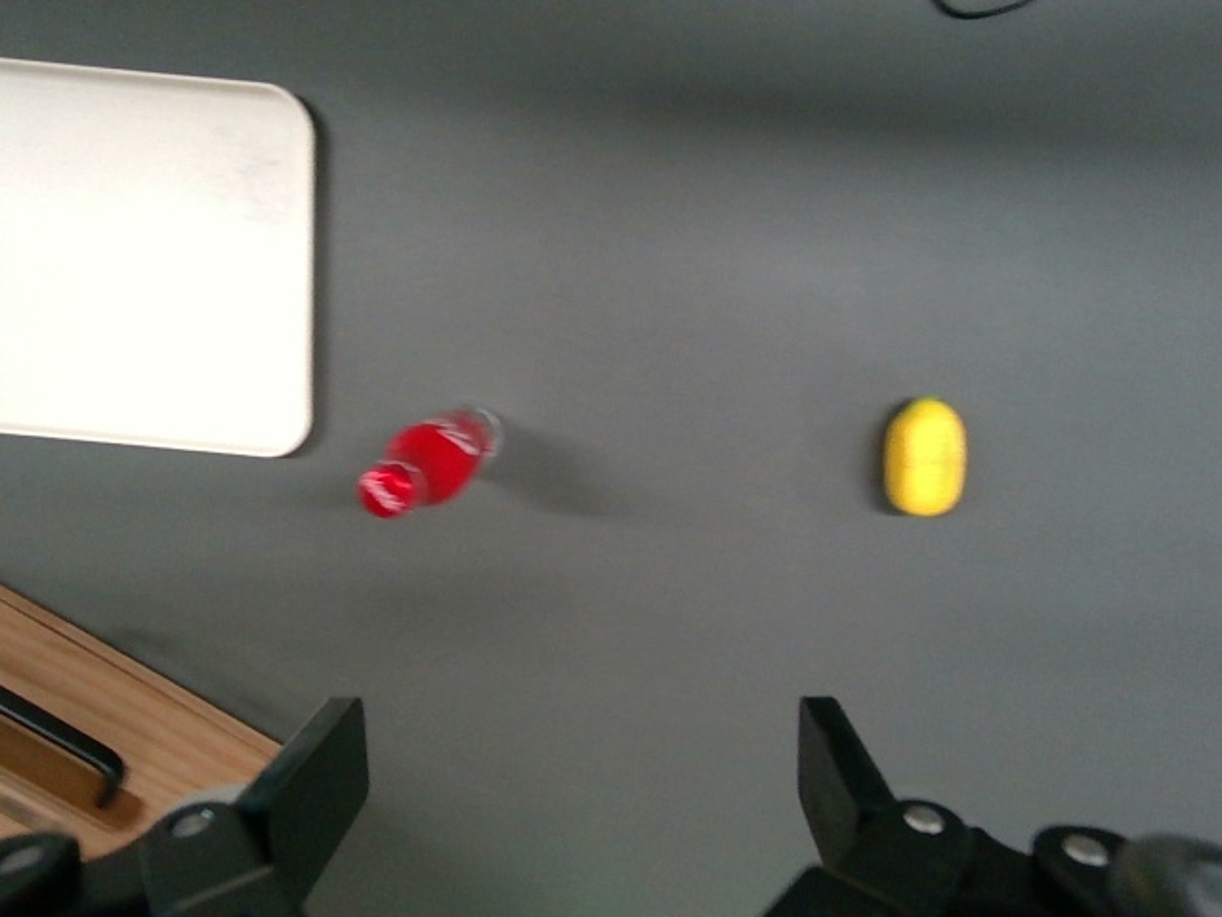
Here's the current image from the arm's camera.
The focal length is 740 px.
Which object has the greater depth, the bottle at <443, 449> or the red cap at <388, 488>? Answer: It's the bottle.
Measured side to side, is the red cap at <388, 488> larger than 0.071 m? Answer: No.
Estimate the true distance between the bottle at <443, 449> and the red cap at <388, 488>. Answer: Straight line: 0.064 m.
